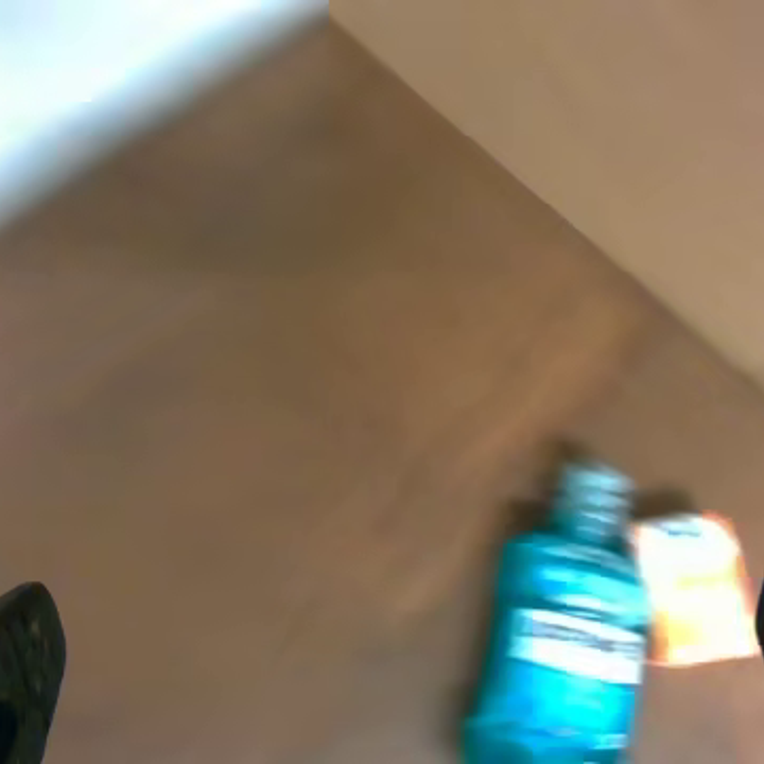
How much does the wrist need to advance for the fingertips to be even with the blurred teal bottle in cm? About 19 centimetres.
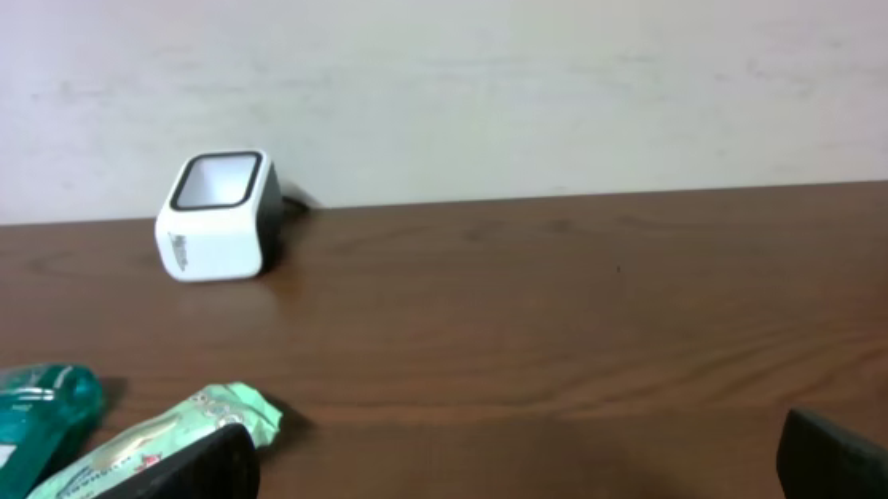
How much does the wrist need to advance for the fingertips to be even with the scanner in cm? About 35 centimetres.
